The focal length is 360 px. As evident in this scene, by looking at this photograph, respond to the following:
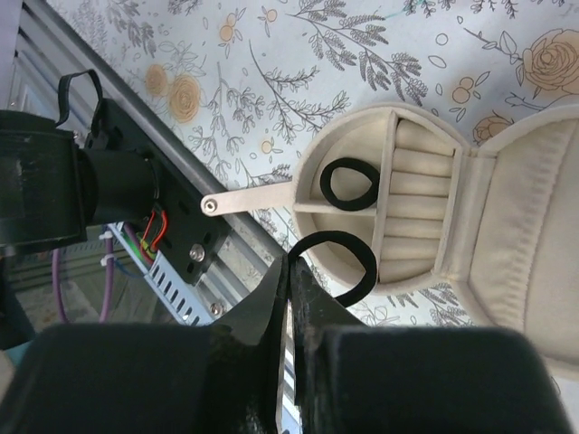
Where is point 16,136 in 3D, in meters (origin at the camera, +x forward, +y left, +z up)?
(0.206, 0.163, 0.050)

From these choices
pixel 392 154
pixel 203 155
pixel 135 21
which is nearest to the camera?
pixel 392 154

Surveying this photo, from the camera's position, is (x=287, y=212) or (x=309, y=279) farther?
(x=287, y=212)

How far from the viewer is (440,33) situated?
189 mm

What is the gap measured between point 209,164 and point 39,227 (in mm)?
126

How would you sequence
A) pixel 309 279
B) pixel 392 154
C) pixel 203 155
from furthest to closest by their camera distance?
pixel 203 155 → pixel 392 154 → pixel 309 279

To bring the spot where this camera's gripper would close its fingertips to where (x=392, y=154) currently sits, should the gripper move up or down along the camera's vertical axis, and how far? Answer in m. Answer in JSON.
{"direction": "up", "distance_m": 0.051}

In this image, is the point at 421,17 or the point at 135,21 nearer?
the point at 421,17

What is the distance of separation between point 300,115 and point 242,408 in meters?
0.221

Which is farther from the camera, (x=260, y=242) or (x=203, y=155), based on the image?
(x=203, y=155)

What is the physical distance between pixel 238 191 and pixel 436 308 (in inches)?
6.30

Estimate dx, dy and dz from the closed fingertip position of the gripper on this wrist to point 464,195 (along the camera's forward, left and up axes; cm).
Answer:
(1.8, -8.2, 3.1)

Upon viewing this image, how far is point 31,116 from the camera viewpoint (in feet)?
0.737

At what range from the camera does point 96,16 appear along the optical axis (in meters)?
0.349

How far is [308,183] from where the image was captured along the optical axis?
7.82 inches

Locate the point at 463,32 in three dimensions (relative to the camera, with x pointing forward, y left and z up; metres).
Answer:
(0.183, -0.089, 0.099)

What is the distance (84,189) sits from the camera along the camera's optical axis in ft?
0.839

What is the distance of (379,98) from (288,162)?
75 mm

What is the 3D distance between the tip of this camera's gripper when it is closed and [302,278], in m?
0.034

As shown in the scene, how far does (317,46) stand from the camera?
22.8cm

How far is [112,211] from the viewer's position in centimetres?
27.8

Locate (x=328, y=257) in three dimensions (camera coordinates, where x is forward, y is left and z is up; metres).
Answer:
(0.202, -0.020, -0.021)

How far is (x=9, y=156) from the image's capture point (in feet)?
0.666

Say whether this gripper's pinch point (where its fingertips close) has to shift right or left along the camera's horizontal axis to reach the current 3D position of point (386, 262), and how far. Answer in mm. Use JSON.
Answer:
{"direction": "right", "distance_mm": 50}

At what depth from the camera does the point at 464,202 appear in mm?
167

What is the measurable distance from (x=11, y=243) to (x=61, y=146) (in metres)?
0.067

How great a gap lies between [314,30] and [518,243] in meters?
0.175
